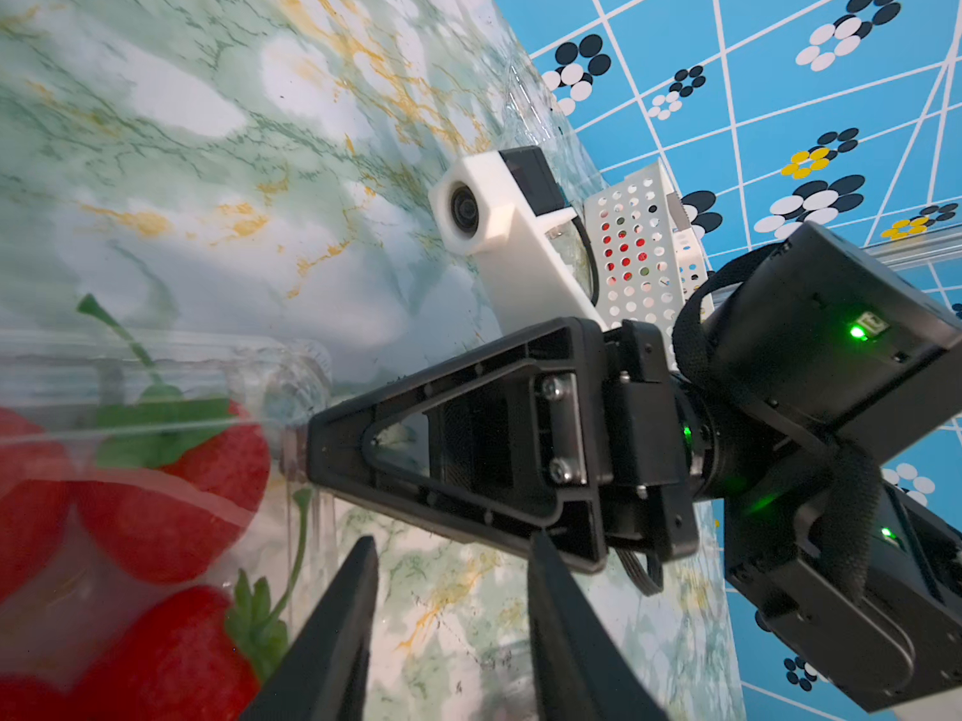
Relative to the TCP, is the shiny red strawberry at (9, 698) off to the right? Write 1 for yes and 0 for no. 0
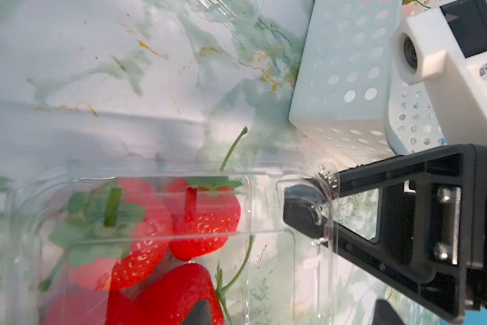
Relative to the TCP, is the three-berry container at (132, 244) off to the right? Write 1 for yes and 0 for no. 0
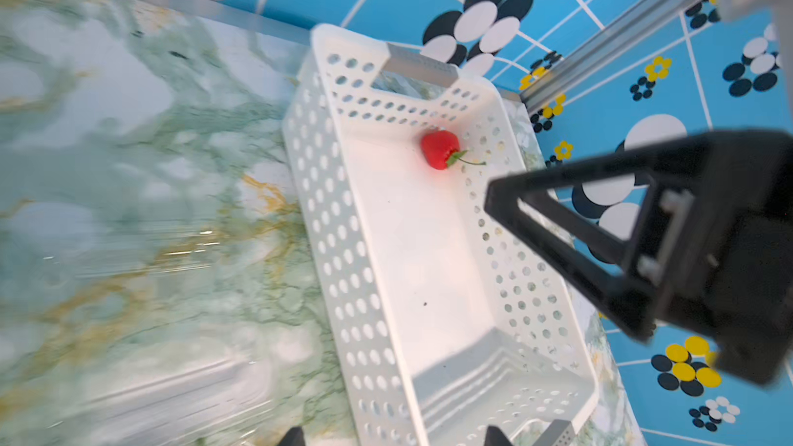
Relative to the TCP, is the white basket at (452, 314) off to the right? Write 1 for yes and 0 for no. 1
